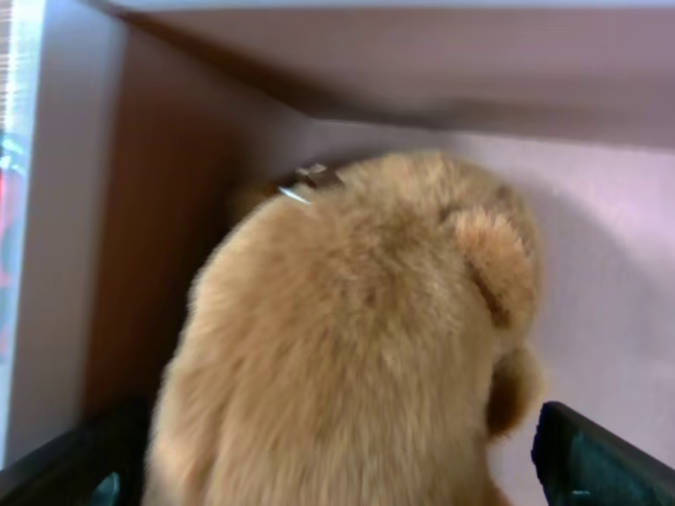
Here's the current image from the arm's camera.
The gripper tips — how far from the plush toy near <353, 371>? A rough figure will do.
~3 cm
